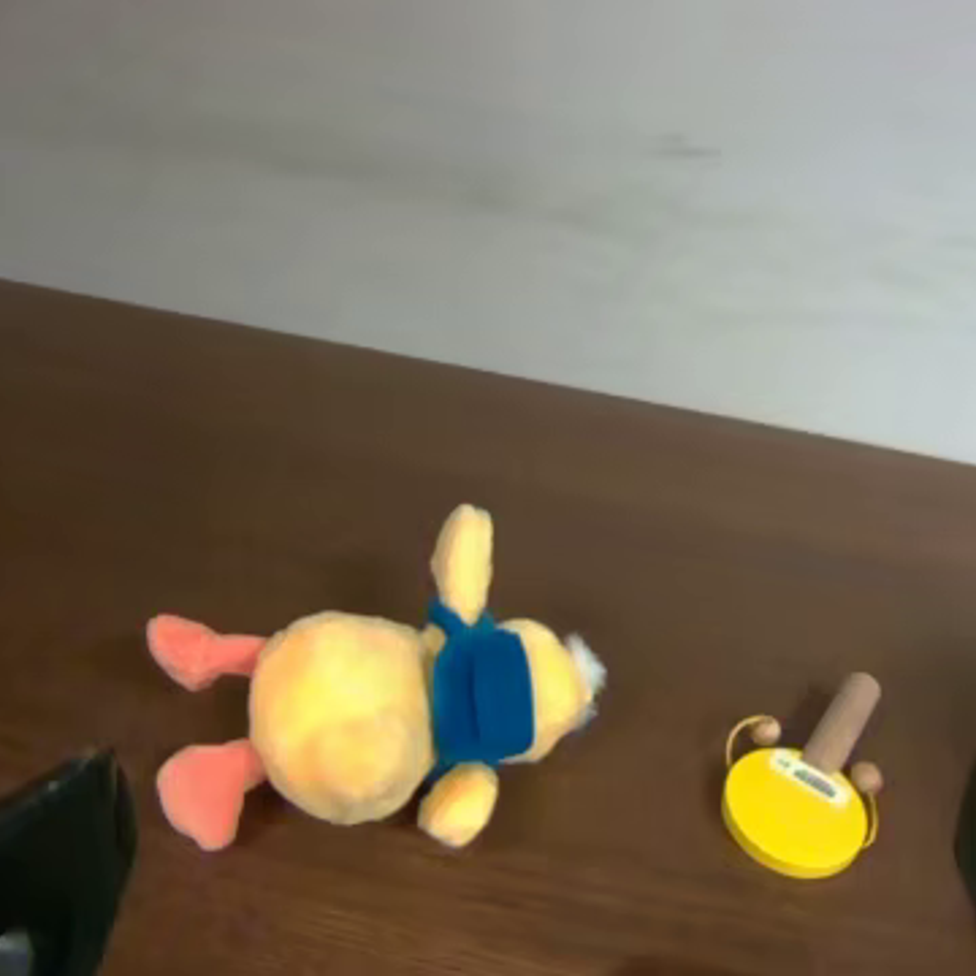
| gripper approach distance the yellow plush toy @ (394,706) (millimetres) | 144 |
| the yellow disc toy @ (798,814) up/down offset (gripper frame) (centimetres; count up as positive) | -16.7 |
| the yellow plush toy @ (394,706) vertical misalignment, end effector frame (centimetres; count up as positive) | -10.7 |
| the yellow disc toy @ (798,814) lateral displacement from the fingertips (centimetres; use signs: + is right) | 8.8 |
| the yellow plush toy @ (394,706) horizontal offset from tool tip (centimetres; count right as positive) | -4.8 |
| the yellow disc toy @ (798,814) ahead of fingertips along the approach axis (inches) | 6.2 |
